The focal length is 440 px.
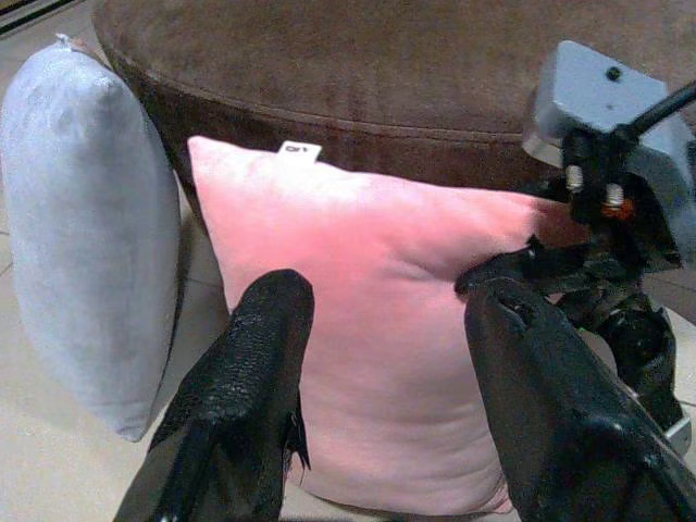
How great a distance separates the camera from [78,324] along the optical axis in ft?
1.478

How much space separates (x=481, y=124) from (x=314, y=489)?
39.1 centimetres

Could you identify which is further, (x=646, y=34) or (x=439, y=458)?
(x=439, y=458)

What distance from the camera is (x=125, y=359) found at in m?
0.483

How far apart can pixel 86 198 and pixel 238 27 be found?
0.191 metres

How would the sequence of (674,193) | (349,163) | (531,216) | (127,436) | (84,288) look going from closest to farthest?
(674,193), (531,216), (349,163), (84,288), (127,436)

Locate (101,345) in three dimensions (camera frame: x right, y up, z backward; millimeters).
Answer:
(-268, -89, -465)

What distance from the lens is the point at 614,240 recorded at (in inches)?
8.23

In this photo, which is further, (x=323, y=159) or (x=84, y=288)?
(x=84, y=288)

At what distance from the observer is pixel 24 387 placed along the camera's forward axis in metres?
0.591

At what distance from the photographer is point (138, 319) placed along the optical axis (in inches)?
18.43

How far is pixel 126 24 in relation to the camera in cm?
38.4

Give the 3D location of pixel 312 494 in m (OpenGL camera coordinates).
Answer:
(-0.046, -0.252, -0.477)

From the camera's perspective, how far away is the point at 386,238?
263mm

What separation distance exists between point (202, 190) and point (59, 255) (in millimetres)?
189

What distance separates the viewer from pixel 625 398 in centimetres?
6.2

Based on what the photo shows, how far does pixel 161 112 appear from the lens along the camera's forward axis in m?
0.393

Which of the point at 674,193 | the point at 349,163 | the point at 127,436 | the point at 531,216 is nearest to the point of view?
the point at 674,193

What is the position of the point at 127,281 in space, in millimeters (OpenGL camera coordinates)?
(-225, -19, -435)

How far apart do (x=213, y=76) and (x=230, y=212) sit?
11.3 centimetres

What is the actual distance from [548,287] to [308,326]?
0.592ft

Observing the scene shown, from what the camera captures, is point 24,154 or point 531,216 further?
point 24,154

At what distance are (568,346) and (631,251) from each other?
0.579 feet
